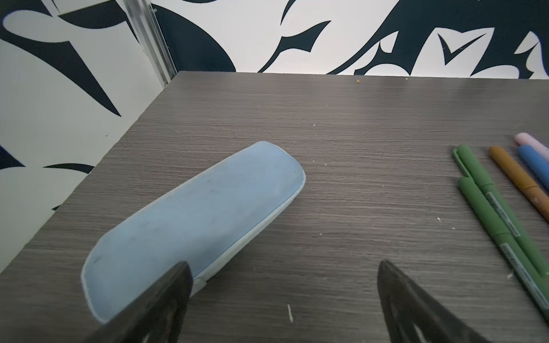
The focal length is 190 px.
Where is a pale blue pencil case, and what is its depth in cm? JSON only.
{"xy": [194, 219], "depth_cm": 14.6}
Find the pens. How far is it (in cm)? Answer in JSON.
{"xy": [499, 213], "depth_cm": 18.5}
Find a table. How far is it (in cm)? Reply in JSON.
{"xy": [356, 133], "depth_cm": 27.3}
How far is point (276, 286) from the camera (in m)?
0.15
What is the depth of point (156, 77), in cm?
41.6
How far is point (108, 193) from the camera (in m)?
0.21
